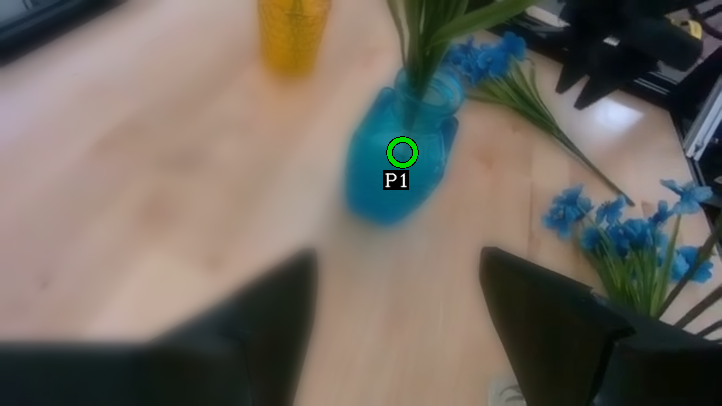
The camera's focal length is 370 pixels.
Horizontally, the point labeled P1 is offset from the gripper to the right.
